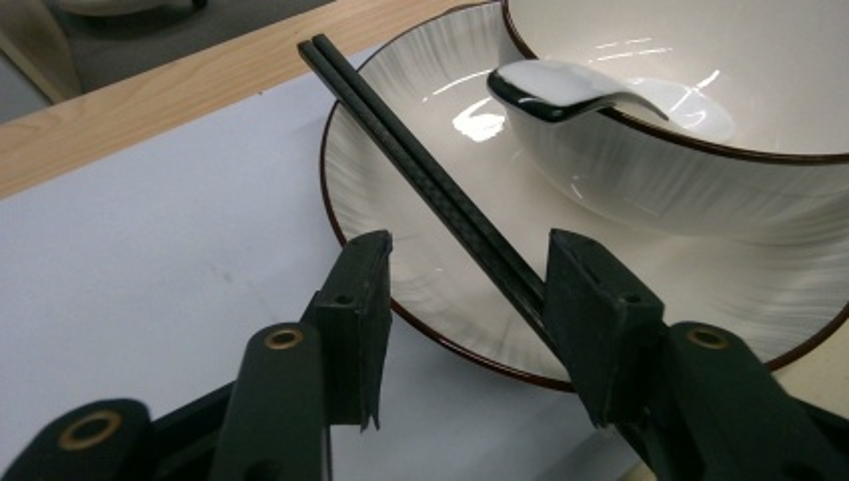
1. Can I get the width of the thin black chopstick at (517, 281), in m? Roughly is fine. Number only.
0.01
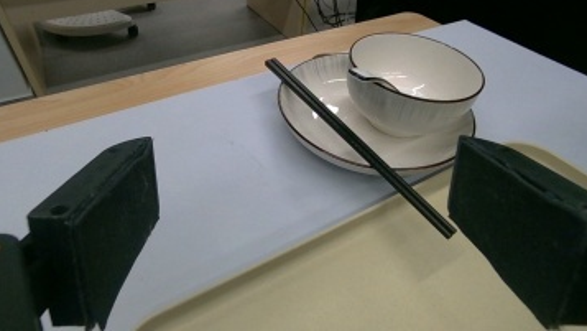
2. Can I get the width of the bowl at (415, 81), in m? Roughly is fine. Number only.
0.11
